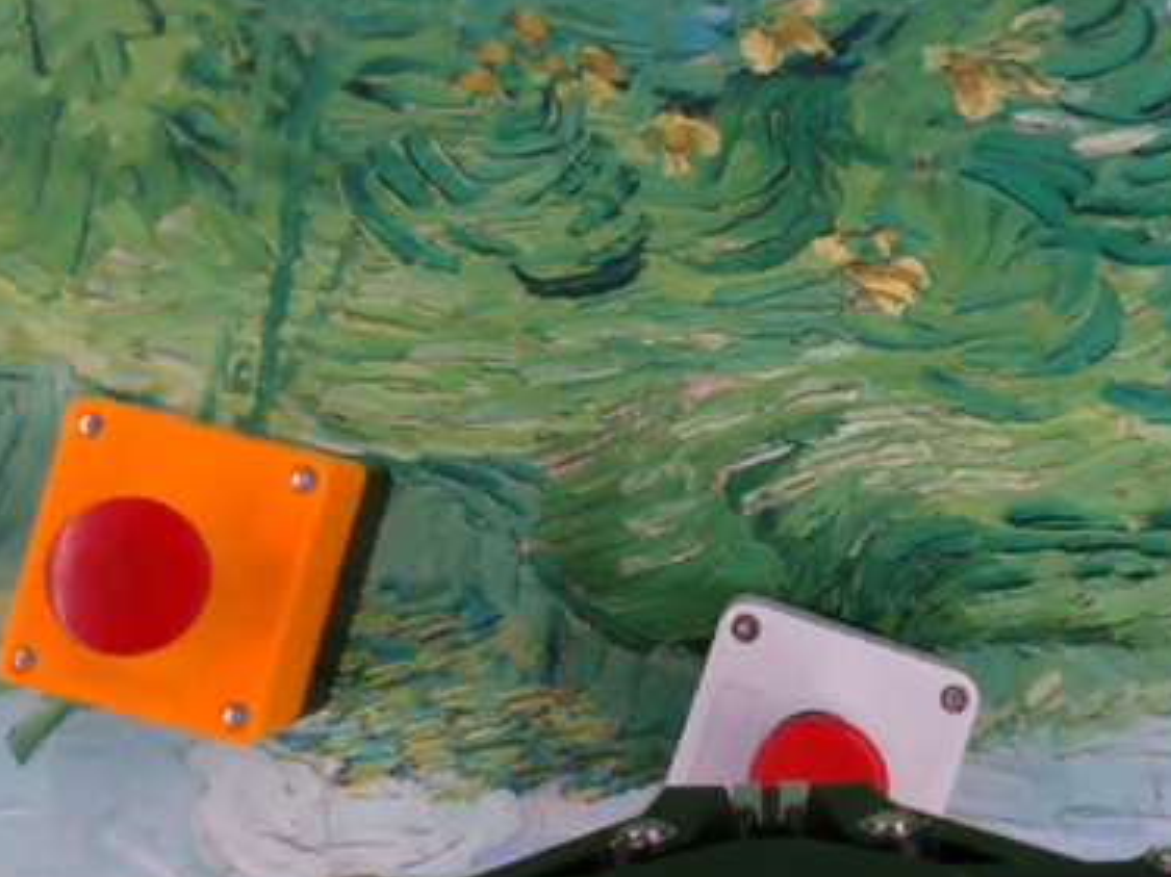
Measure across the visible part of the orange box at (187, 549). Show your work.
Physical span ≈ 7.7 cm
Edge pixels: (142, 716), (219, 433)
Span in the image = sqrt((219 - 142)^2 + (716 - 433)^2) = 293 px
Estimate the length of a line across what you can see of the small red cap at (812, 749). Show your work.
Physical span ≈ 2.9 cm
Edge pixels: (761, 747), (880, 753)
Span in the image = sqrt((880 - 761)^2 + (753 - 747)^2) = 119 px
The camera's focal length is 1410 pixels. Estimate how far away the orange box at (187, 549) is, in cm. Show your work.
Depth = focal length * physical span / span in the image = 1410 * 7.7 / 293 = 37.1 cm
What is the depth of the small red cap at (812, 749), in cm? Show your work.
Depth = focal length * physical span / span in the image = 1410 * 2.9 / 119 = 34.4 cm
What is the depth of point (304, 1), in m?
0.446
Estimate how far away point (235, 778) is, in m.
0.437
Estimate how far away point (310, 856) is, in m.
0.436
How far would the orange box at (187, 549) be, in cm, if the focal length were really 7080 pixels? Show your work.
Depth = focal length * physical span / span in the image = 7080 * 7.7 / 293 = 186.1 cm
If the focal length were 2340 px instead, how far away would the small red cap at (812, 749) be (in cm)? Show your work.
Depth = focal length * physical span / span in the image = 2340 * 2.9 / 119 = 57.0 cm
